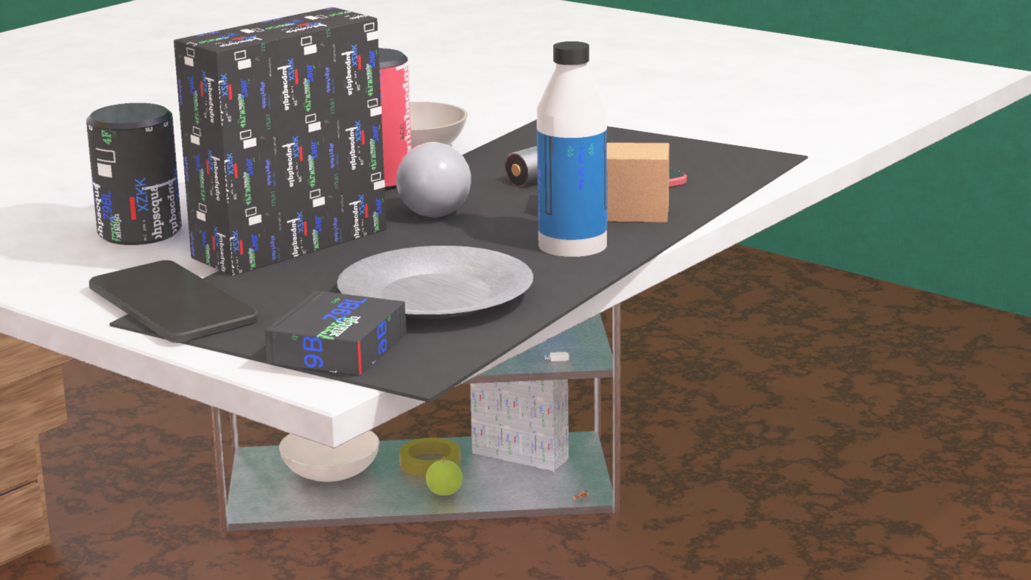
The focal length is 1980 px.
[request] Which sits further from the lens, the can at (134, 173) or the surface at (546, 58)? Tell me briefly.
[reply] the surface at (546, 58)
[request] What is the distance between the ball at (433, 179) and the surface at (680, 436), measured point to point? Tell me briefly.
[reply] It comes to 1.86 m.
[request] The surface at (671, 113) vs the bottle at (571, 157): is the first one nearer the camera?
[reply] no
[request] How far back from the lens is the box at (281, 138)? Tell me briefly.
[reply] Estimated at 1.63 m.
